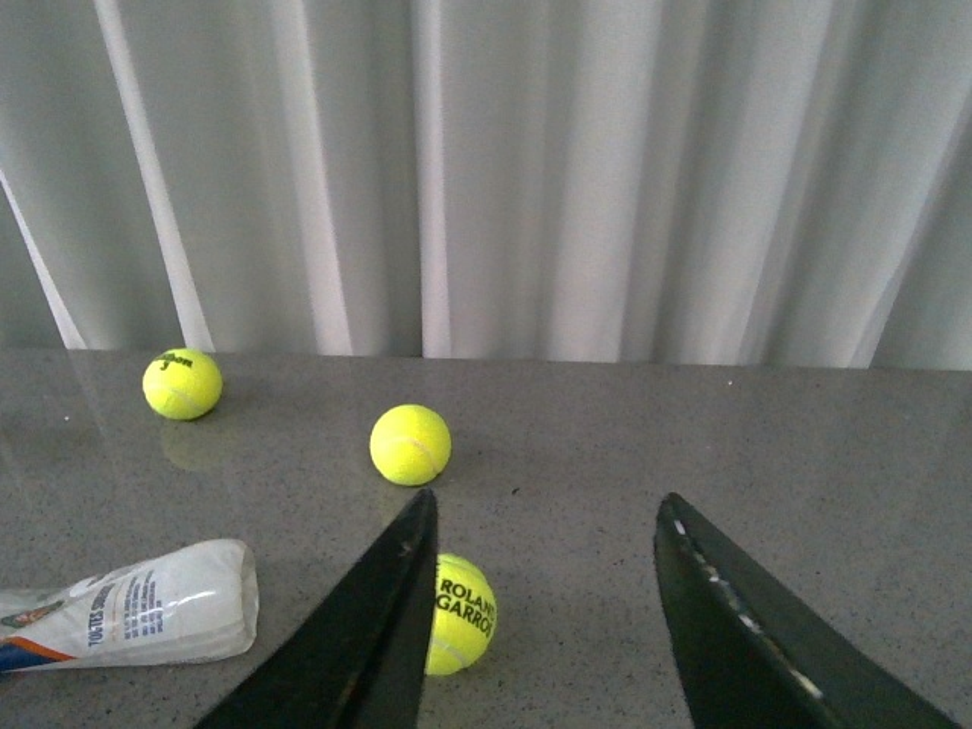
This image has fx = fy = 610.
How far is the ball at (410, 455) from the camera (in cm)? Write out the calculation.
Physical span ≈ 6.6 cm
Edges: (410, 404), (410, 485)
Apparent span = 485 − 404 = 81 px
Distance from the camera = focal length × physical span / apparent span = 610 × 6.6 / 81 = 49.7 cm
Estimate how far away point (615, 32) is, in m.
0.54
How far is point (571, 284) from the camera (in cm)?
68.4
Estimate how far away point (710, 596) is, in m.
0.08
